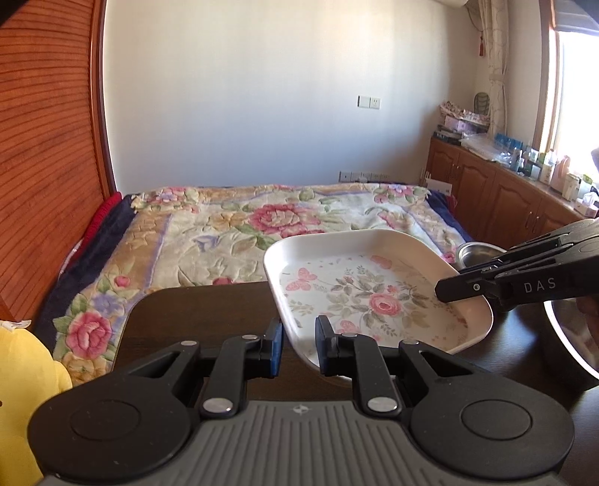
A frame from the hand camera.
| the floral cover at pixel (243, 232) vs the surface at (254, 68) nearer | the floral cover at pixel (243, 232) |
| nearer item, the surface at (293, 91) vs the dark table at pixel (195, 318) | the dark table at pixel (195, 318) |
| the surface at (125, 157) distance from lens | 1.65 m |
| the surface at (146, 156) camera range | 1.69 m |
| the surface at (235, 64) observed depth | 1.48 m |
